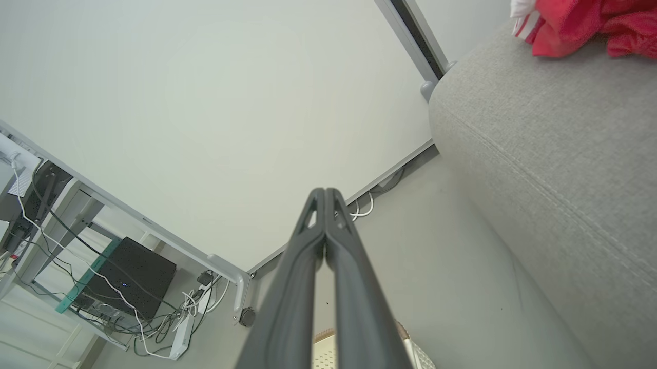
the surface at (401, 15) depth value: 61.0 centimeters
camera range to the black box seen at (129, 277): 171.8 centimeters
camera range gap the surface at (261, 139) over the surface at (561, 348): 38.5 centimeters
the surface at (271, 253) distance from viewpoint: 99.7 centimeters
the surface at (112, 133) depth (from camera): 70.5 centimeters
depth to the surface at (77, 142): 71.1 centimeters
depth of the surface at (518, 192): 23.8 centimeters
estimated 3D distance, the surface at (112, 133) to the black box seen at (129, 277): 150.8 centimeters
